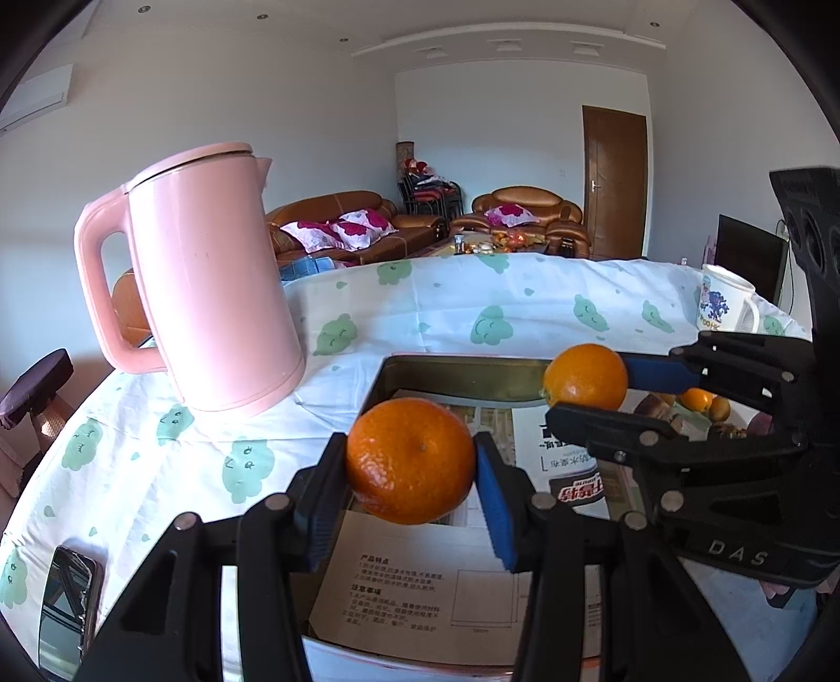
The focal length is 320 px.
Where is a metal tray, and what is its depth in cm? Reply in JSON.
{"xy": [462, 374], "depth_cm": 24.0}
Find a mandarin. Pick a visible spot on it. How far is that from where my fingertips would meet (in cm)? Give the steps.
Where the fingertips would meet: pixel (410, 442), depth ≈ 13.1 cm
Mandarin: pixel (411, 460), depth ≈ 9.5 cm
Ahead = object depth - fingertip depth = 9.5 - 13.1 = -3.6 cm
Right of the fingertips ≈ 0.0 cm
Down from the fingertips ≈ -0.3 cm
Distance = sqrt(ahead^2 + right^2 + down^2) = sqrt((-3.6)^2 + 0.0^2 + (-0.3)^2) = 3.6 cm
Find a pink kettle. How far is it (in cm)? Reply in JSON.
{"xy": [210, 278], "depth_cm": 20.7}
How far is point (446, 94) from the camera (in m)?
3.251
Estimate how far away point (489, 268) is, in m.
0.393
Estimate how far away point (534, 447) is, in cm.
20.5
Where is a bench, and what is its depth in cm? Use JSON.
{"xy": [158, 462], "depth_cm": 20.0}
